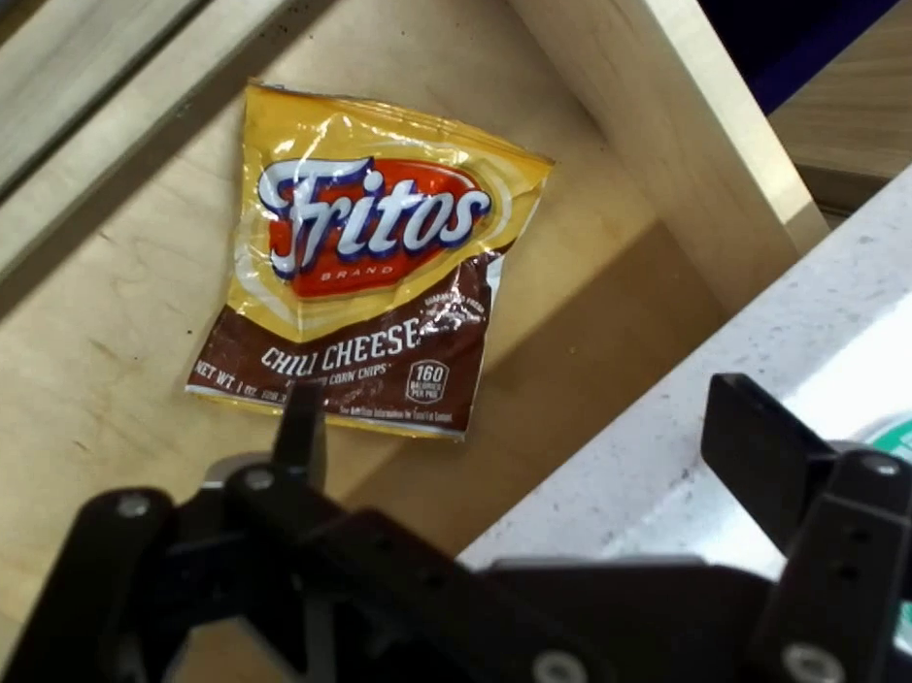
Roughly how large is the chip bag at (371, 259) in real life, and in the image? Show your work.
Real size ~ 13.5 cm
Edge pixels: (339, 423), (402, 109)
Size in pixels = sqrt((402 - 339)**2 + (423 - 109)**2) = 320 px
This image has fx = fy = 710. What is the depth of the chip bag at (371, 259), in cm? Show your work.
Depth = focal length * real size / size in pixels = 710 * 13.5 / 320 = 30.0 cm
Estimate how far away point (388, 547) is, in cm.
9.2
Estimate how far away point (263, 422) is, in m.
0.324
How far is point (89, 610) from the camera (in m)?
0.088
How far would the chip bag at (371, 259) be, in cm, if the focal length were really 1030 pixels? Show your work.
Depth = focal length * real size / size in pixels = 1030 * 13.5 / 320 = 43.5 cm
